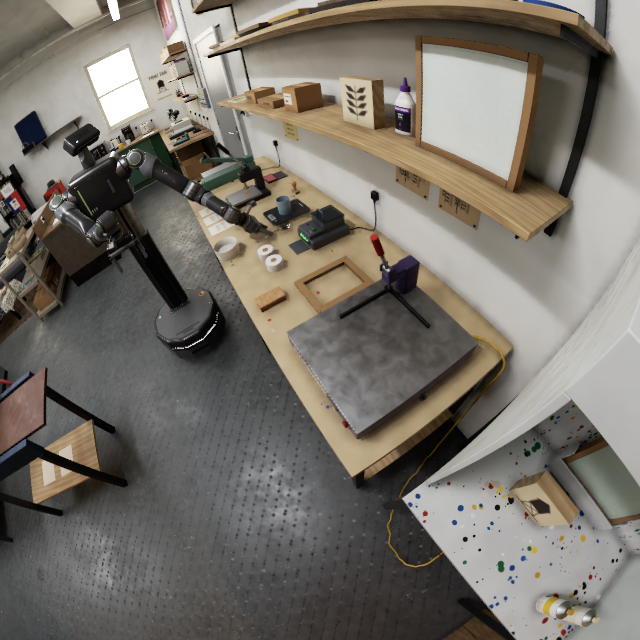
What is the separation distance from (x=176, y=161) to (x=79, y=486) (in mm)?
3764

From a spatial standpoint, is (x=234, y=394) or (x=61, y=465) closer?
(x=61, y=465)

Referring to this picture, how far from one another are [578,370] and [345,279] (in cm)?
101.3

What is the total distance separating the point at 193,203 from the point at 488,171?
181.8cm

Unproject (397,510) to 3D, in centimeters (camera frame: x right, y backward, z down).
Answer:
(41.1, -132.8, 101.0)

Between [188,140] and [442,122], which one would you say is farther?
[188,140]

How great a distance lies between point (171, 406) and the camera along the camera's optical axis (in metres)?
1.859

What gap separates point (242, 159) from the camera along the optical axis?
1.850 metres

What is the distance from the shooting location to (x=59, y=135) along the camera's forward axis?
3.139 meters

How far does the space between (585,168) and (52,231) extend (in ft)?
13.592

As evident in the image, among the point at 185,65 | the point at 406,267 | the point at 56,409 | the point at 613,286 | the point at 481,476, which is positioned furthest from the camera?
the point at 185,65

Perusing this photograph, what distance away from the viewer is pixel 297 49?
0.983 metres

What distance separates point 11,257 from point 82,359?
1734 mm

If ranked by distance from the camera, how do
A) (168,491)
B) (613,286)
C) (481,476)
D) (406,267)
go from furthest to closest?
(168,491) → (406,267) → (481,476) → (613,286)

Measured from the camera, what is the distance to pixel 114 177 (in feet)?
3.521

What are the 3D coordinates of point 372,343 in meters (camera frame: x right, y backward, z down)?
(0.159, -0.893, 0.071)

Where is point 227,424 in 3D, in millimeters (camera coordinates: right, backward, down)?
(-583, -1747, 659)

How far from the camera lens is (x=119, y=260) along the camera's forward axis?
309.6 cm

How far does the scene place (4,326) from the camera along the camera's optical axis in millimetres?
2852

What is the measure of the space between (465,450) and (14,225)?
6.937m

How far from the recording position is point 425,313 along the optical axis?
933 mm

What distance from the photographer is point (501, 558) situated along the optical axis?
1.681ft

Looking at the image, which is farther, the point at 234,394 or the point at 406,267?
the point at 234,394
